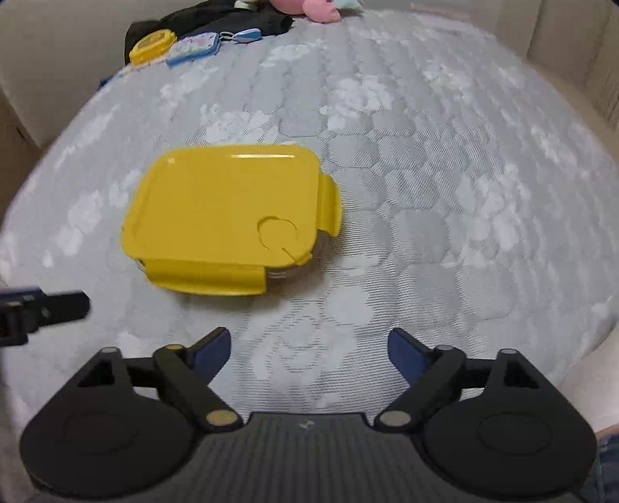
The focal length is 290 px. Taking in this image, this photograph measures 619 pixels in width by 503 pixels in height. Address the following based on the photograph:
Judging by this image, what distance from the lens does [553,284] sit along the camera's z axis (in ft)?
0.87

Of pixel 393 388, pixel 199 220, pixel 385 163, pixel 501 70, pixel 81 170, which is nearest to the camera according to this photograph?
pixel 393 388

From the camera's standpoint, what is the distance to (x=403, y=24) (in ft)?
2.48

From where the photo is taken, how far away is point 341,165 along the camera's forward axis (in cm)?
37.3

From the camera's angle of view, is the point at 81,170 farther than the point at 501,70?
No

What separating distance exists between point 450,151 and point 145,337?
18.30 inches

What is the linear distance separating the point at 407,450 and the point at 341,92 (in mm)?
543

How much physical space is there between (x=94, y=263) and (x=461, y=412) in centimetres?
41.4

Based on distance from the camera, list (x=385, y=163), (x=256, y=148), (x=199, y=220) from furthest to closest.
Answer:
1. (x=385, y=163)
2. (x=256, y=148)
3. (x=199, y=220)

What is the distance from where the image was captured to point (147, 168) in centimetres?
40.2

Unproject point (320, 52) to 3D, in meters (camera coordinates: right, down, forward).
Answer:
(0.028, -0.477, 0.591)

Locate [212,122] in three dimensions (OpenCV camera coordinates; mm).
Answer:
(-164, -221, 450)

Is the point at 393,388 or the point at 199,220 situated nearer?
the point at 393,388

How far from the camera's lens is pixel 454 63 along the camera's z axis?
1.874 feet

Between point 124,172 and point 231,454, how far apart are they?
1.611 feet

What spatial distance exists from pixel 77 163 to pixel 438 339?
68.0 cm

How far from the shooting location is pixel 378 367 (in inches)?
9.53

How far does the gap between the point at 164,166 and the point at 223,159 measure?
0.233 feet

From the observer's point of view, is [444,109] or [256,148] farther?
[444,109]

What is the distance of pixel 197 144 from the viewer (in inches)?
16.57

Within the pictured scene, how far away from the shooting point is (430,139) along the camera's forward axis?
39.9 cm

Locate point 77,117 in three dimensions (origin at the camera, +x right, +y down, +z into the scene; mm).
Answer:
(-652, -386, 571)

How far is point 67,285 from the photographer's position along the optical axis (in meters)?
0.30
